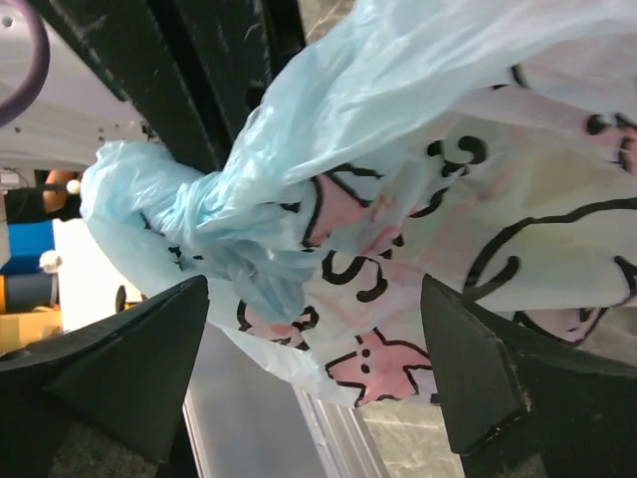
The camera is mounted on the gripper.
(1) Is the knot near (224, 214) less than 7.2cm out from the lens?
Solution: No.
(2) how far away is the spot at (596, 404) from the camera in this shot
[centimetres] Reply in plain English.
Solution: From the lens, the spot at (596, 404) is about 5.2cm away.
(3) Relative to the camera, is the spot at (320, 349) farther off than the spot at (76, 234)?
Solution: No.
